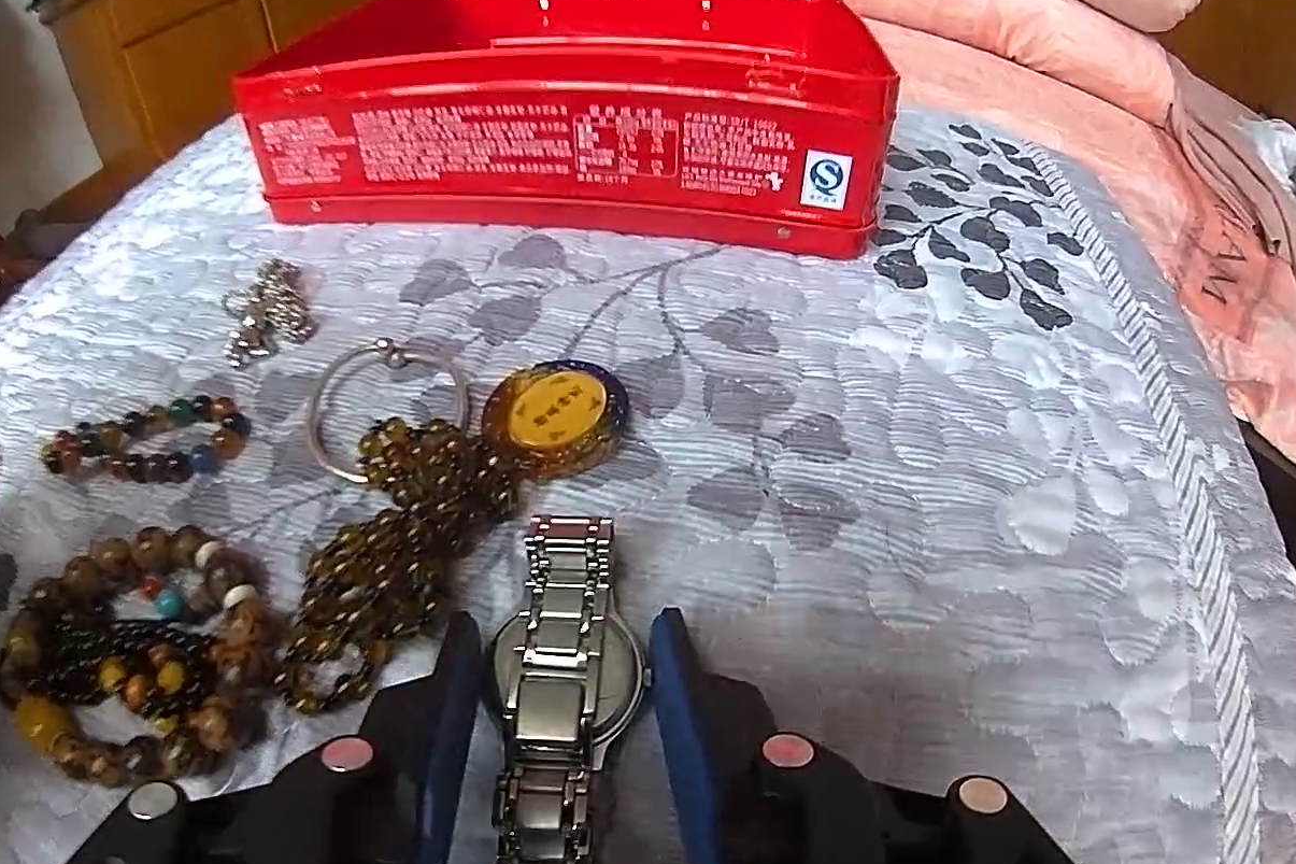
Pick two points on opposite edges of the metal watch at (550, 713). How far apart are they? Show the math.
Real size ≈ 2.6 cm
Opposite edges: (497, 714), (638, 712)
Apparent size = sqrt((638 - 497)^2 + (714 - 712)^2) = 141 px
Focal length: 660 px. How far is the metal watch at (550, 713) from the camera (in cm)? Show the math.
Distance = focal length * real size / apparent size = 660 * 2.6 / 141 = 12.2 cm
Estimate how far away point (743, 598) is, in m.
0.134
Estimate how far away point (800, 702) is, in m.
0.119
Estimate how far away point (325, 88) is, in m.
0.201
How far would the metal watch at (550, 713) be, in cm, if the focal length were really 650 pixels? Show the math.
Distance = focal length * real size / apparent size = 650 * 2.6 / 141 = 12.0 cm
